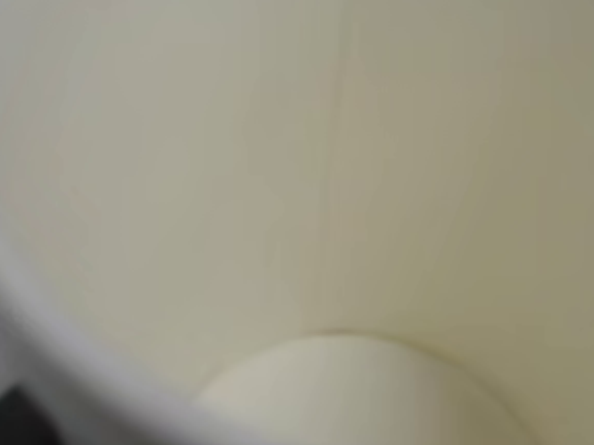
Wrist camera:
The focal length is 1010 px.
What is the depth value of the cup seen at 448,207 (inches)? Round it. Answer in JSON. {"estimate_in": 5}
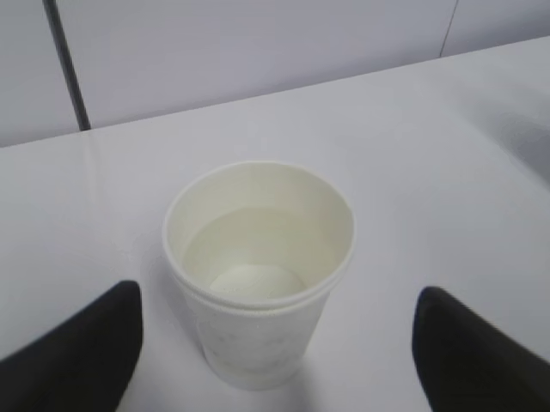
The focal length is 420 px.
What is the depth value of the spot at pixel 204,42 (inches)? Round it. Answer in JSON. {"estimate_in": 14}
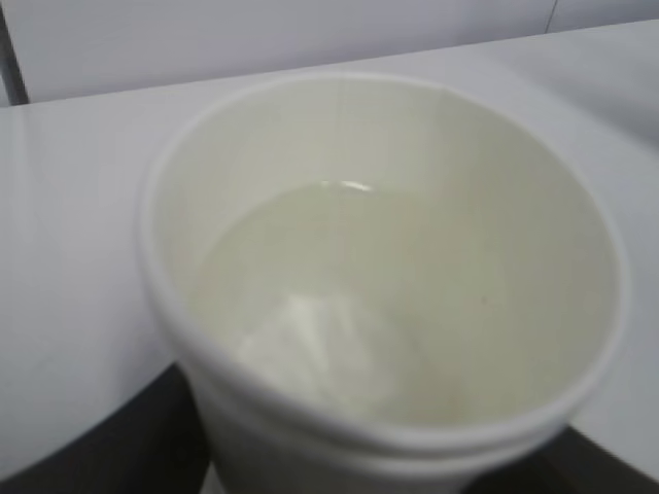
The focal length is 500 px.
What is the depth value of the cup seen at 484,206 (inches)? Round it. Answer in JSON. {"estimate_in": 4}
